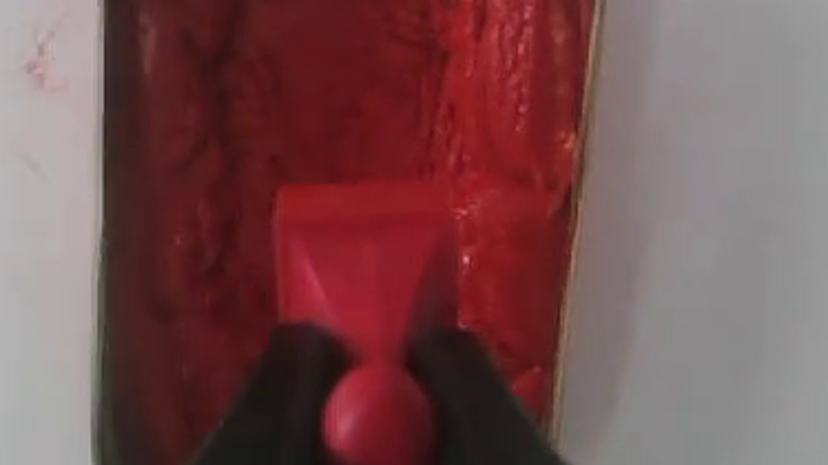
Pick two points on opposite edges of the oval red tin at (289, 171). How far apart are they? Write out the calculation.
Physical size ~ 8.7 cm
Endpoints: (103, 168), (581, 177)
Apparent size = sqrt((581 - 103)**2 + (177 - 168)**2) = 478 px
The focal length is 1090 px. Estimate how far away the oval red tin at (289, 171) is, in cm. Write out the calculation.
Depth = focal length * physical size / apparent size = 1090 * 8.7 / 478 = 19.8 cm
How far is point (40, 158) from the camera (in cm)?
20.7
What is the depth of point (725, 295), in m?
0.21
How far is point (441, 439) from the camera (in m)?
0.10
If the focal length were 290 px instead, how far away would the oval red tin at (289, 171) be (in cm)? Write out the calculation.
Depth = focal length * physical size / apparent size = 290 * 8.7 / 478 = 5.3 cm
